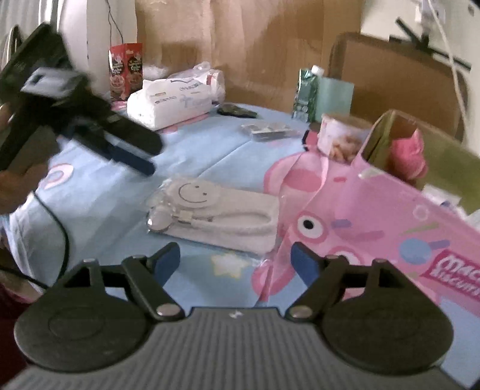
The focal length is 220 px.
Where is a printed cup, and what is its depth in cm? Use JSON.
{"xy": [342, 138], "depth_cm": 26.1}
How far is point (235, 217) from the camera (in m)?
0.171
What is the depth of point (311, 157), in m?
0.267
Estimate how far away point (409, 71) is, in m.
0.316
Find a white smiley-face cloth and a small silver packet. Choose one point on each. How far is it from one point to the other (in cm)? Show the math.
White smiley-face cloth: pixel (219, 216), depth ≈ 16.9 cm
Small silver packet: pixel (267, 129), depth ≈ 33.9 cm
Difference in the image plane ≈ 13.2 cm
Depth difference = 33.9 - 16.9 = 17.0 cm
Distance = √(difference in the image plane² + depth difference²) = √(13.2² + 17.0²) = 21.5 cm
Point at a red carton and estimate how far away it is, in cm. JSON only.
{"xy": [124, 70], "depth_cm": 54.6}
